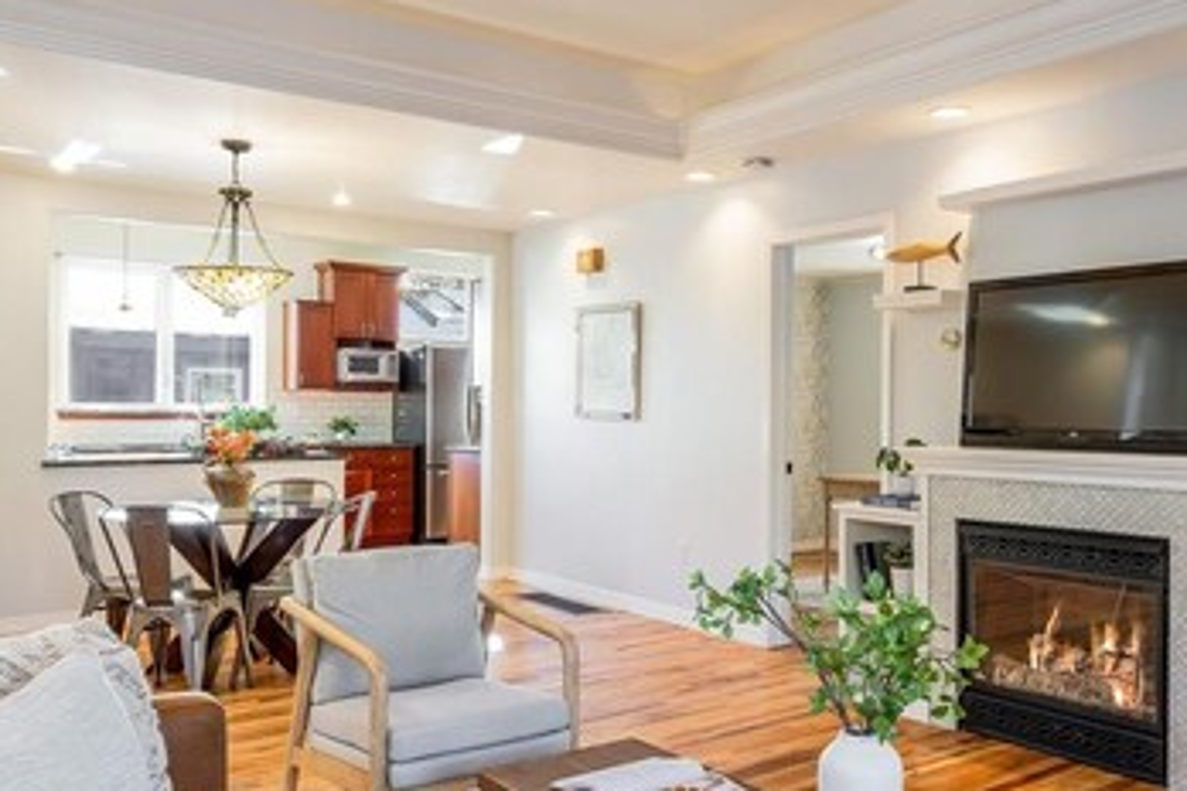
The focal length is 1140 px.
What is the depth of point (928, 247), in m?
4.934
